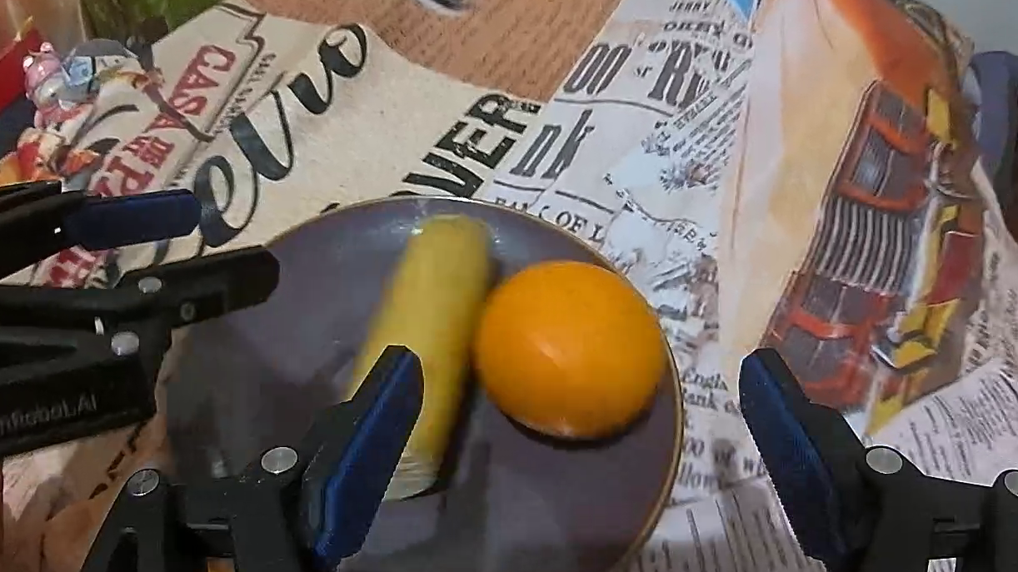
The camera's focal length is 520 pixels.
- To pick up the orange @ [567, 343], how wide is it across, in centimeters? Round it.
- 6 cm.
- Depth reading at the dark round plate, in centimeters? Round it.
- 15 cm.
